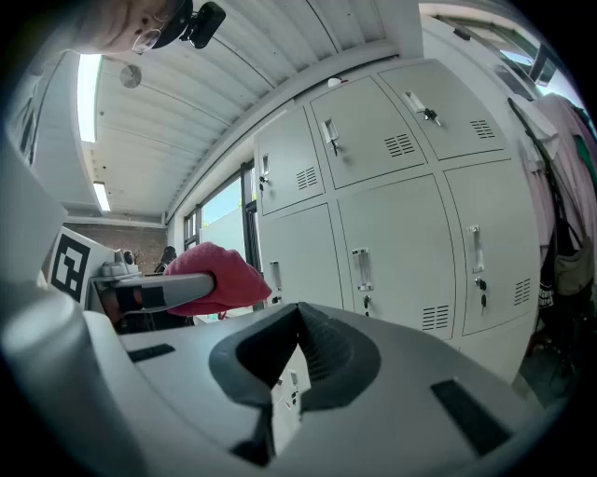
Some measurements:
**Question:** How much distance separates the camera from the surface at [388, 248]? No need to be exact.
**Answer:** Around 1 foot.

**Question:** In terms of distance from the camera, does the surface at [223, 240] exceed the surface at [182, 199]? Reply YES or NO.
**Answer:** NO

**Question:** How far off is the surface at [367, 208] from whoever took this picture? No need to be exact.
**Answer:** 1 foot, roughly.

**Question:** please estimate depth for the surface at [174, 223]
No need to be exact.
**Answer:** Maybe 9 feet.

